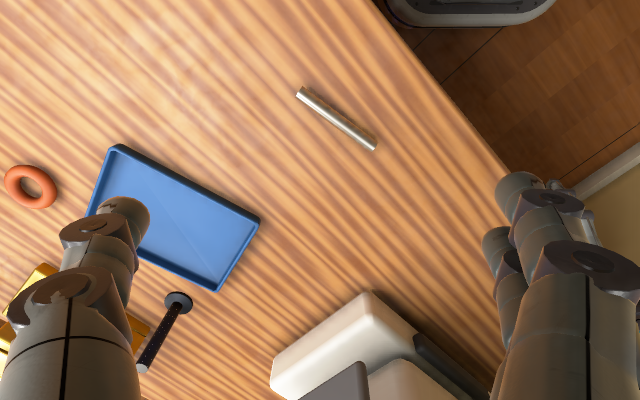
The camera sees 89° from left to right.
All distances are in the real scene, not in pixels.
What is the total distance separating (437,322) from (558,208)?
25.65 inches

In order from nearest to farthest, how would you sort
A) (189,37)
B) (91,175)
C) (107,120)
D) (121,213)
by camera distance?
1. (121,213)
2. (189,37)
3. (107,120)
4. (91,175)

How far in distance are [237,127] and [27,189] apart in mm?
388

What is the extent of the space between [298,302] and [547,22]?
1220 millimetres

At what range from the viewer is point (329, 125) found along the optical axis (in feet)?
1.646

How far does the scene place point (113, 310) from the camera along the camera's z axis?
78 mm

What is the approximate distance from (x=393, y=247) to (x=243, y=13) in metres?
0.440

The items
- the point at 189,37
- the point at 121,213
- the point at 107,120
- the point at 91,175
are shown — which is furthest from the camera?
the point at 91,175

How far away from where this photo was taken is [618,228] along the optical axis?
1.131 meters

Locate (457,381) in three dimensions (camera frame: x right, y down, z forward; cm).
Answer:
(26.3, 34.7, 62.5)

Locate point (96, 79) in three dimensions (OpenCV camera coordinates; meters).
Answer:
(-0.328, -0.177, 0.480)

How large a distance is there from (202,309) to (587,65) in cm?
145.5

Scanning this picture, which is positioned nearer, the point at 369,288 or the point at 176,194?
the point at 176,194

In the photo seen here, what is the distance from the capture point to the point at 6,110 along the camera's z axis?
0.503 metres

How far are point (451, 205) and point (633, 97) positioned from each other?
3.884 feet

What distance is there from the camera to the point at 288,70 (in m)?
0.469

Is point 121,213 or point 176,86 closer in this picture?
point 121,213

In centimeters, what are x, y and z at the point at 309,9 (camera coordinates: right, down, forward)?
(-1.4, -25.4, 43.6)

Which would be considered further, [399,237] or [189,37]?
[399,237]

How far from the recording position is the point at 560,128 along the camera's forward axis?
124.6 centimetres

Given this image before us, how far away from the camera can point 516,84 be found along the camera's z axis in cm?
118.2

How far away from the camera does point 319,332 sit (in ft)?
2.104

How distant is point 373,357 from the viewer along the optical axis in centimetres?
60.2
